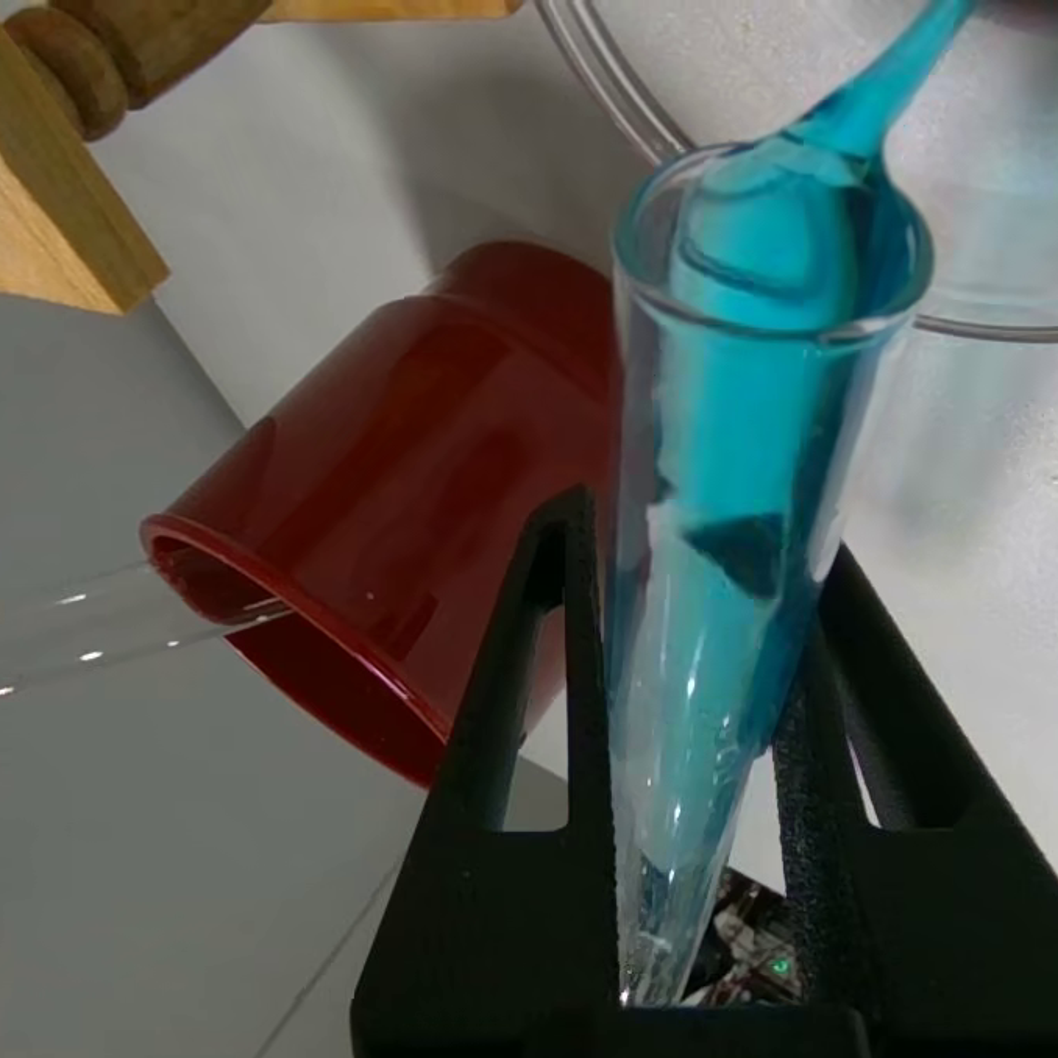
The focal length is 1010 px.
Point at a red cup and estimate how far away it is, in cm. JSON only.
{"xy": [358, 512], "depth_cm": 16.4}
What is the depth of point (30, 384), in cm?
33.0
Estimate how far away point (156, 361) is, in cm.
36.2
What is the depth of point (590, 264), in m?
0.199
